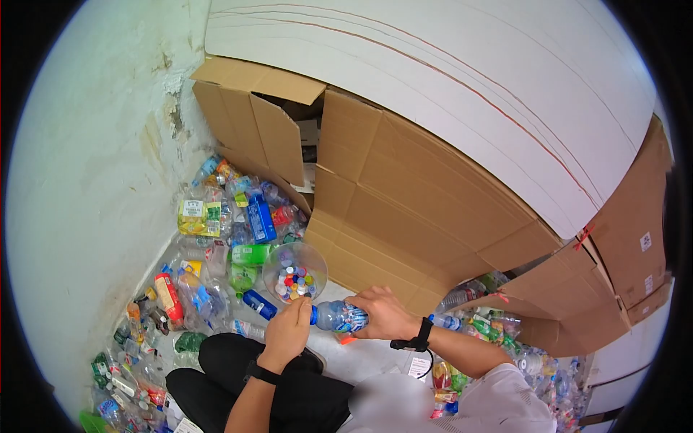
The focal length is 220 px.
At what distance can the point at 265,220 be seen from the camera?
2.564 feet

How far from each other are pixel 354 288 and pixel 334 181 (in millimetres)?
501

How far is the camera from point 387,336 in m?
0.37

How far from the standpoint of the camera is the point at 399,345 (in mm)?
389

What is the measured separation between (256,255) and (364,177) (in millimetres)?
468

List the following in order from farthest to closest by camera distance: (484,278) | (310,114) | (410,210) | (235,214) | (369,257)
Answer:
(484,278) > (369,257) > (235,214) > (310,114) > (410,210)

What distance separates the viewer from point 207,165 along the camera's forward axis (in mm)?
770

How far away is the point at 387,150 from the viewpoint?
1.588 feet

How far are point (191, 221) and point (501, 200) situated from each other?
992mm

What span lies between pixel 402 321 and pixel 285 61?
136.2 centimetres

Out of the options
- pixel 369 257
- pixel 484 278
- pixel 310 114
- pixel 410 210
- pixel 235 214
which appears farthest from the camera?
pixel 484 278

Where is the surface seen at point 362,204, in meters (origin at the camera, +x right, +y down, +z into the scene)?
(0.060, -0.050, 0.716)

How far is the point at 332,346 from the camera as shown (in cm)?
80.3

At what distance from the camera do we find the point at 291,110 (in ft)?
2.24

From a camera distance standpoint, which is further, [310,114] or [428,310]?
[428,310]

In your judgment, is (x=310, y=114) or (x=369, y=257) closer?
(x=310, y=114)

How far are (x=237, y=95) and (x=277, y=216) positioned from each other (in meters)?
0.48

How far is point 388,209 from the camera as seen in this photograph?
0.69 metres

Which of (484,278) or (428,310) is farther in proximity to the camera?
(484,278)

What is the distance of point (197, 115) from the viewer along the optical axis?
60.6 centimetres

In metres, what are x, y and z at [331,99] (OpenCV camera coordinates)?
(-0.027, -0.258, 0.421)

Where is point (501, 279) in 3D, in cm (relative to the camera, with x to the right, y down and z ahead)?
(90.5, 34.0, 100.7)

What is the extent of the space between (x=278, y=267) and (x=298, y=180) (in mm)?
428
